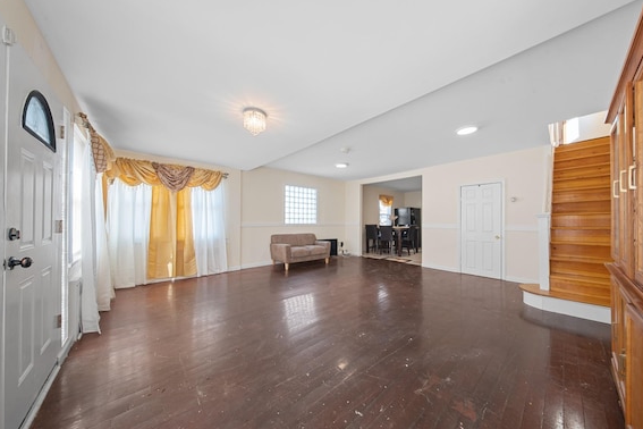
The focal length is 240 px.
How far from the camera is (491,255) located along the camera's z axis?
431 cm

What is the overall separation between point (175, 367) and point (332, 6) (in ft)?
8.53

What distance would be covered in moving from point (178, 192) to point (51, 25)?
128 inches

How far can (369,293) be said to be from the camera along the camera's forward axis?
11.3ft

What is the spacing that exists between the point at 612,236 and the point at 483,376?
134 centimetres

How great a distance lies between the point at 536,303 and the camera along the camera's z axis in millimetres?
2734

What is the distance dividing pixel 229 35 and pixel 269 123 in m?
1.29

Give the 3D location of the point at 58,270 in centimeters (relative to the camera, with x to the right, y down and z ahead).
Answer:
(-188, 41, 180)

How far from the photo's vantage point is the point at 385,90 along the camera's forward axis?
206 centimetres

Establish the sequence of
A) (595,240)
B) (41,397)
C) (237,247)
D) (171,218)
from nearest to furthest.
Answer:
(41,397), (595,240), (171,218), (237,247)

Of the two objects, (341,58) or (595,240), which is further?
(595,240)

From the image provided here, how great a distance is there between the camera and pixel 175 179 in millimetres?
4381

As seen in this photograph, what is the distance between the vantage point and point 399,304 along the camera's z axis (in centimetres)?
296

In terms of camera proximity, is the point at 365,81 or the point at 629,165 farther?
the point at 365,81

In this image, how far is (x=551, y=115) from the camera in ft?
8.54

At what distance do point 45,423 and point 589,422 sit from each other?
2919 mm

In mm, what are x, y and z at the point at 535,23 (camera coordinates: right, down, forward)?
(1243, -1101, 1306)

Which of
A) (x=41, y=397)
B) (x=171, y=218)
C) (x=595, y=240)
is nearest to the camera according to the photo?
(x=41, y=397)

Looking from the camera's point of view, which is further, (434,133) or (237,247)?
(237,247)

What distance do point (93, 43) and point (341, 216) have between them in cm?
636

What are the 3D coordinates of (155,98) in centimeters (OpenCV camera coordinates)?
(-158, -112, 238)

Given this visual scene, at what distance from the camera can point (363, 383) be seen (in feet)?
5.08

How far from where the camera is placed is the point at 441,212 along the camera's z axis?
5098mm
